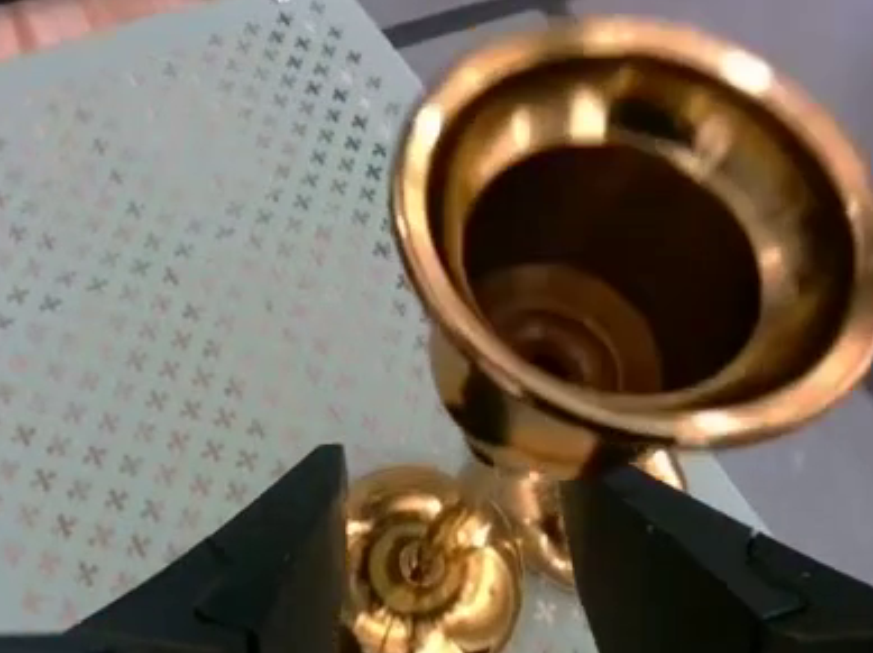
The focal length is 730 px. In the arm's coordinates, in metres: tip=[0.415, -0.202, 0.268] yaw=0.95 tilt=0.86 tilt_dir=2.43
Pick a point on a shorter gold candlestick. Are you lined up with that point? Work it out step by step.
Shorter gold candlestick: at (423, 598)
Spot straight below the gripper: (473, 488)
Offset right in the image ≈ 0.006 m, ignoring height (the point only appears left of the landing spot because of the viewpoint)
Offset up in the image ≈ 0.005 m, ignoring height (the point only appears below the landing spot because of the viewpoint)
Image right, in the arm's axes = (cos(yaw), sin(yaw)) = (cos(0.95), sin(0.95)) = (0.582, 0.813)
Image up, in the arm's axes = (-sin(yaw), cos(yaw)) = (-0.813, 0.582)
Move = offset right * image right + offset up * image up = 0.006 * (0.582, 0.813) + 0.005 * (-0.813, 0.582) = (-0.001, 0.008) m
New position = tip + move = (0.415, -0.202) + (-0.001, 0.008) = (0.414, -0.194) m
Distance to move = sqrt((-0.001)^2 + 0.008^2) = 0.008 m
Lined up (within 0.02 m)? 0.008 < 0.02, so yes
